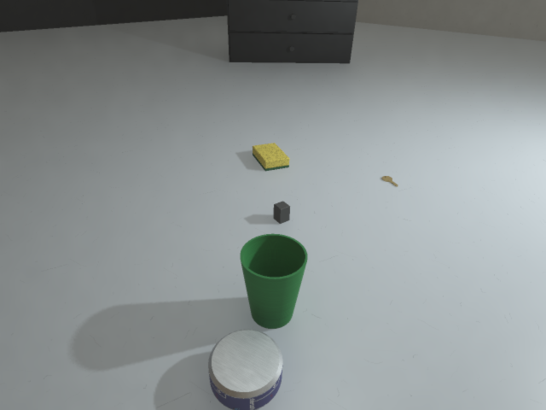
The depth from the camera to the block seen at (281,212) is sixty-six centimetres.
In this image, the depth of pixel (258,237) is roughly forty-seven centimetres.
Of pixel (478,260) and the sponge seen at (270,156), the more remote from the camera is the sponge seen at (270,156).
